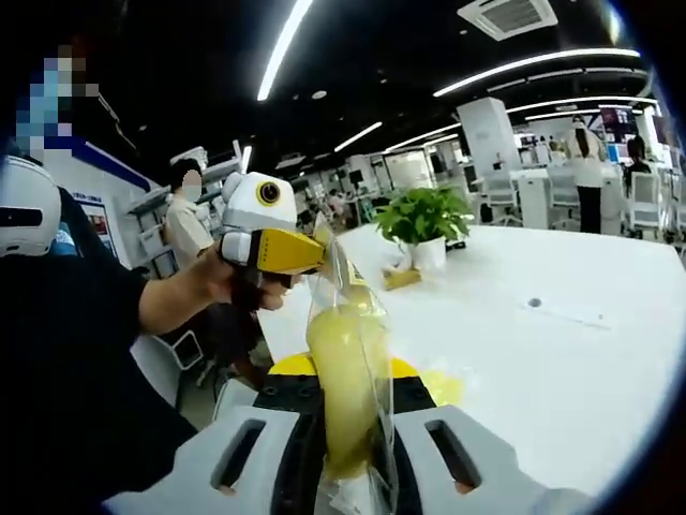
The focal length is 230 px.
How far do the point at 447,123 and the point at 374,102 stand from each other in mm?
2263

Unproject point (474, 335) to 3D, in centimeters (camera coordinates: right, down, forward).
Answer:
(30.0, 19.0, 44.1)

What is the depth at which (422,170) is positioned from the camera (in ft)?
16.119

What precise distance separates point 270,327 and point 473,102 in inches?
228.19

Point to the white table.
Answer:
[557,365]

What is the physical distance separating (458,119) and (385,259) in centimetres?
525.1

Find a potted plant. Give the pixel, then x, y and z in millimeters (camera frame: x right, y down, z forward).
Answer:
(423, 218), at (263, -117, 719)

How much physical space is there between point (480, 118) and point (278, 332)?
5642 millimetres

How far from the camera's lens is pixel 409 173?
16.507 feet

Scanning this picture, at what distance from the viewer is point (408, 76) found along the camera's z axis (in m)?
2.628

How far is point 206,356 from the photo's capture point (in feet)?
5.110

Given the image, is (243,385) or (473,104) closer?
(243,385)

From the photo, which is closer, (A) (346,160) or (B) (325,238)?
(B) (325,238)

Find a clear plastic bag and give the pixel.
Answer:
[343,355]

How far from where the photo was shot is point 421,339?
50.2 centimetres

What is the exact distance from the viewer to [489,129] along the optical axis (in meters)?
3.774

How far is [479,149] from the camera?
13.724 ft

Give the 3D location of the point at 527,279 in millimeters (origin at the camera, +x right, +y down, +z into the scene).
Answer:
(560, 80, 524)

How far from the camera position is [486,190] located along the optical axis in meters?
2.849

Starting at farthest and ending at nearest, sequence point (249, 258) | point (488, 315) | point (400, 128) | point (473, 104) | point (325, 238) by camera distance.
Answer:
1. point (400, 128)
2. point (473, 104)
3. point (488, 315)
4. point (249, 258)
5. point (325, 238)
